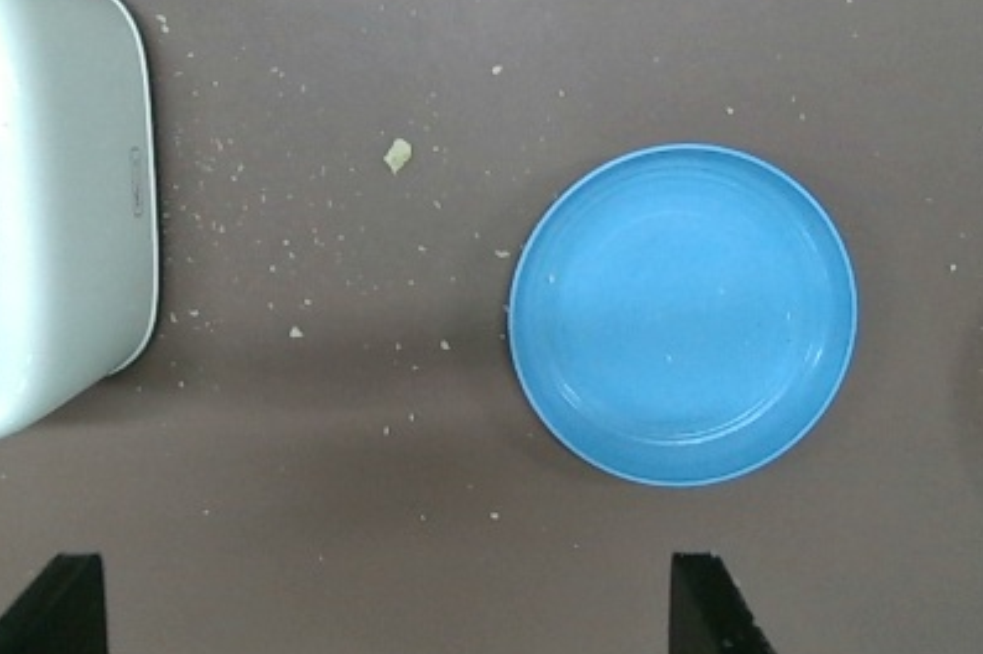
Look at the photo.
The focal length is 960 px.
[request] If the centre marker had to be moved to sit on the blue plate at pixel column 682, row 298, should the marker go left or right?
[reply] right
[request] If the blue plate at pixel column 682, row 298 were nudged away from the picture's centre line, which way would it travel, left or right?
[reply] right
